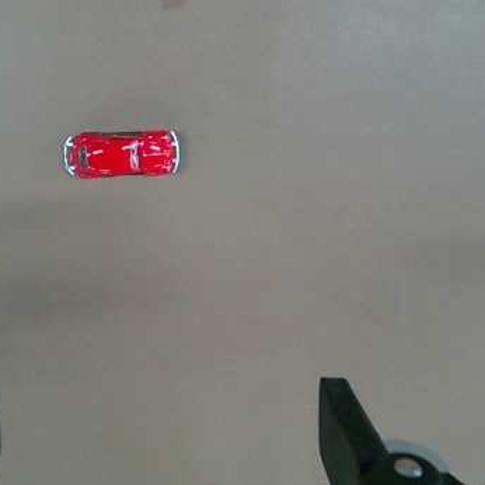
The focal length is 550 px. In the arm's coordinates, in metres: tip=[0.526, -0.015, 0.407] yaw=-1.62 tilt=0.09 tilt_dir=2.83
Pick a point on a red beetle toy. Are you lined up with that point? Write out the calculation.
Red beetle toy: pixel (124, 156)
Going straight down, the gripper lands at: (196, 176)
Offset right in the picture ≈ -0.070 m
Offset up in the picture ≈ 0.025 m
Picture right, in the arm's axes = (cos(yaw), sin(yaw)) = (cos(-1.62), sin(-1.62)) = (-0.049, -0.999)
Picture up, in the arm's axes = (-sin(yaw), cos(yaw)) = (0.999, -0.049)
Move = offset right · picture right + offset up · picture up = -0.070 · (-0.049, -0.999) + 0.025 · (0.999, -0.049) = (0.028, 0.069) m
Target = tip + move = (0.526, -0.015) + (0.028, 0.069) = (0.554, 0.054) m
Distance to move = √(0.028² + 0.069²) = 0.074 m
Lined up (within 0.02 m)? 0.074 ≥ 0.02, so no
